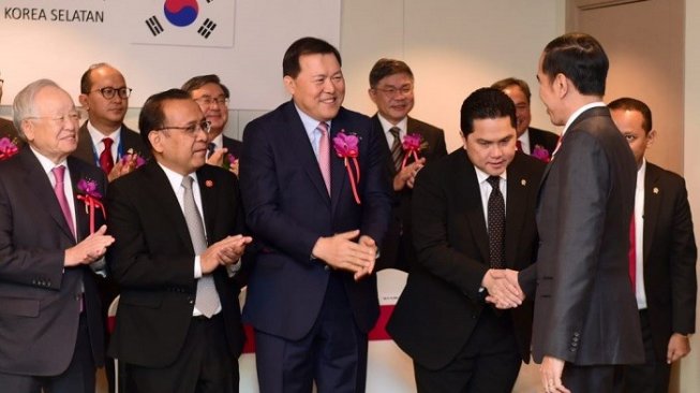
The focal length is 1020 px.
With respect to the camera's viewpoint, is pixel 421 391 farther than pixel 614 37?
No

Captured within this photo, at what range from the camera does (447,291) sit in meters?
3.98

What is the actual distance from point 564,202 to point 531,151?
2735mm

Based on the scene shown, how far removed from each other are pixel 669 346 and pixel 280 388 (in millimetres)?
1911

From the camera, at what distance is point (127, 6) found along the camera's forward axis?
21.4ft

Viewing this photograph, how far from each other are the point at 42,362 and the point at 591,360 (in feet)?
6.28

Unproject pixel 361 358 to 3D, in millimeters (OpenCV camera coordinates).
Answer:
(46, 626, 3967)

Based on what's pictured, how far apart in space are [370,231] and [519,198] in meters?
0.59

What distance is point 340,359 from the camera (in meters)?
3.91

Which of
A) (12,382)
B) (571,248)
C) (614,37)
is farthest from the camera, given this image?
(614,37)

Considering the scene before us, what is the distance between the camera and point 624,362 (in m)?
3.18

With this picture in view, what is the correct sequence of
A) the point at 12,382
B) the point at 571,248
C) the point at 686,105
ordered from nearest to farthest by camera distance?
the point at 571,248 < the point at 12,382 < the point at 686,105

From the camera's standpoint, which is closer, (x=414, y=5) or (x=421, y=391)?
(x=421, y=391)

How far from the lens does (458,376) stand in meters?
3.93

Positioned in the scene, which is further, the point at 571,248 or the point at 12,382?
the point at 12,382

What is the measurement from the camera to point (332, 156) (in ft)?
13.0

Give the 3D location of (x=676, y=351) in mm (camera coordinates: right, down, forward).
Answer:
(1491, 706, 4664)

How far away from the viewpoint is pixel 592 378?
126 inches

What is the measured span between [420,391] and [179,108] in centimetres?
145

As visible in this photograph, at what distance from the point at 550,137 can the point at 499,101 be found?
213 centimetres

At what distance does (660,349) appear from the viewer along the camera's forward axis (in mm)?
4645

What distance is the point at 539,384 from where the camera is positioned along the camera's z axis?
491cm

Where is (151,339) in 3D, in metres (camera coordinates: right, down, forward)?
(-0.73, 0.53, 3.76)
